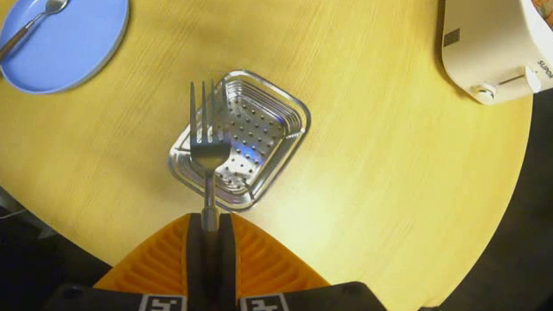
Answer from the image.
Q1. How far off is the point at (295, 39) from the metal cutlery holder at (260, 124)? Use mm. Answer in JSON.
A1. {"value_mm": 122}

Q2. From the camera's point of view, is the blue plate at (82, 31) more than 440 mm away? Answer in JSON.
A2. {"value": false}

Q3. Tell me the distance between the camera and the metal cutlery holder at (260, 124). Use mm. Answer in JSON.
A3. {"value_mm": 287}

